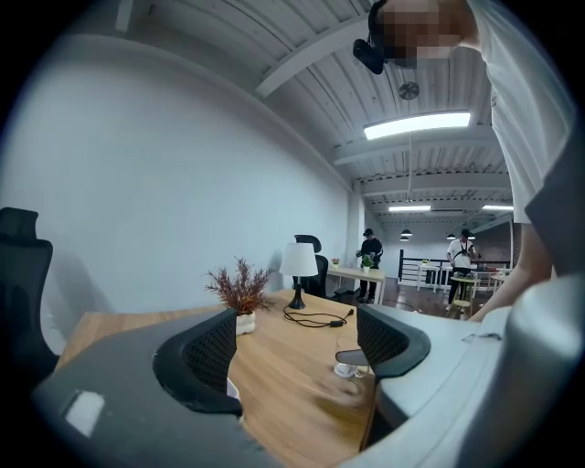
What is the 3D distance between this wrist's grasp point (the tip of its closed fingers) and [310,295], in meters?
0.892

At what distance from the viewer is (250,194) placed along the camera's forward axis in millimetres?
1268

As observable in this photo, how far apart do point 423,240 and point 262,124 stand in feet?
17.875

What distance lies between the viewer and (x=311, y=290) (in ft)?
4.309

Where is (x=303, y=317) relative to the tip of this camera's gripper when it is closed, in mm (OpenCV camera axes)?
(31, 345, 490)

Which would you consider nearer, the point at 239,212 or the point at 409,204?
the point at 239,212

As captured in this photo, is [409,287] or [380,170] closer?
[380,170]

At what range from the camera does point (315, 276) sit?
1.259m

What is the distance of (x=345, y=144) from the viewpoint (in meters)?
2.087

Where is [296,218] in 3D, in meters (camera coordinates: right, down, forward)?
(0.012, -0.198, 1.763)

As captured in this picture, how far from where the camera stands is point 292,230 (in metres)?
1.703

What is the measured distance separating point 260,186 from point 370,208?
4321mm

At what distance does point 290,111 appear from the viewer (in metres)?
1.434

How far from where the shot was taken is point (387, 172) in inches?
105.36

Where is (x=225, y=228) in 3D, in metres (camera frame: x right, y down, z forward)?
(-0.596, -0.045, 1.095)

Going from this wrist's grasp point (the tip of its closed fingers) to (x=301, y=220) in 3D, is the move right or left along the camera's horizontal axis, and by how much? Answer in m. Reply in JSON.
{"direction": "right", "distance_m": 0.066}

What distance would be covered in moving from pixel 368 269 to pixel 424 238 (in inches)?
139.91

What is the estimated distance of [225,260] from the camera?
109.6 cm

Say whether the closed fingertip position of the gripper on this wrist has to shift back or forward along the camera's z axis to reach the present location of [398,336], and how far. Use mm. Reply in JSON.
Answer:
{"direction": "back", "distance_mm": 66}

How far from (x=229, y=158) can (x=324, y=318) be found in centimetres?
139.4

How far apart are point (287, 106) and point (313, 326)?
2224mm

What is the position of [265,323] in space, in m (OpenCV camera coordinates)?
(-0.128, 0.379, 0.522)

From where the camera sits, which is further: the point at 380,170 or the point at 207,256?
the point at 380,170

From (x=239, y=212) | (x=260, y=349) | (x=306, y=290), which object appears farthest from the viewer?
(x=306, y=290)

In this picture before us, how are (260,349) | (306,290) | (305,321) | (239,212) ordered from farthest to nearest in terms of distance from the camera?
(306,290) > (239,212) > (305,321) > (260,349)

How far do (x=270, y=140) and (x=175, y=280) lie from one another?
1.646 metres

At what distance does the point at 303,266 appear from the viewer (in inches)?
26.41
